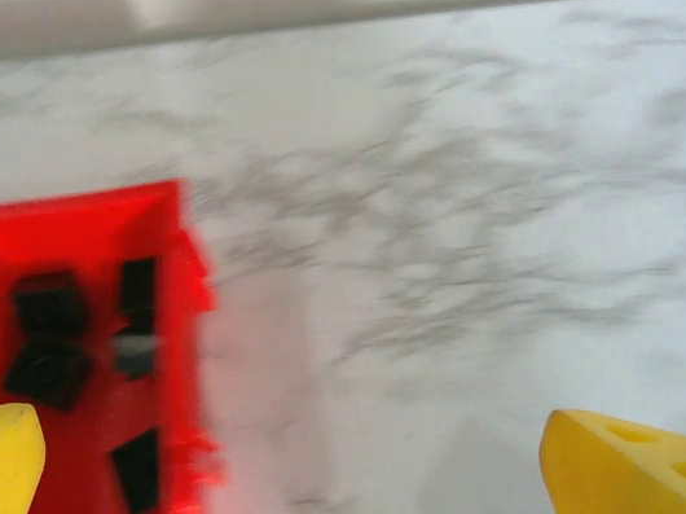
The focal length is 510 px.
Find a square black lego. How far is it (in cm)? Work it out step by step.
Pixel: (49, 370)
Endpoints: (16, 358), (84, 383)
Size in pixels = √((84 − 16)² + (383 − 358)²) = 72 px
True size ≈ 3.6 cm
Distance from the camera = focal length × true size ÷ size in pixels = 510 × 3.6 ÷ 72 = 25.5 cm
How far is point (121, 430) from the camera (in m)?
0.260
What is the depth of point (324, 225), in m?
0.315
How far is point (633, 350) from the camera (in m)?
0.264
